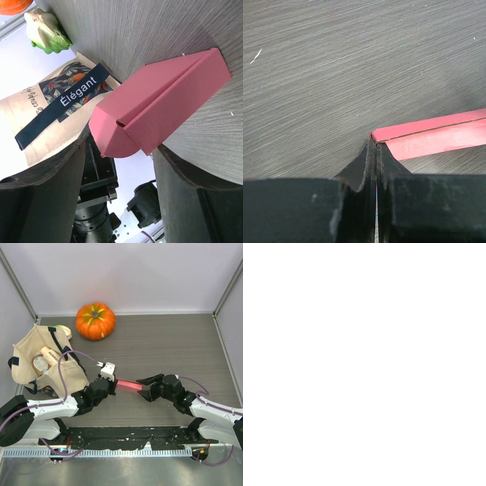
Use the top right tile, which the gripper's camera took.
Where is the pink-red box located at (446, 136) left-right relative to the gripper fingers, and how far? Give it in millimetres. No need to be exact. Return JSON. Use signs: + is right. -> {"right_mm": 55}
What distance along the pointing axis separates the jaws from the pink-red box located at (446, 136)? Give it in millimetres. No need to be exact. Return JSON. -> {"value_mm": 9}
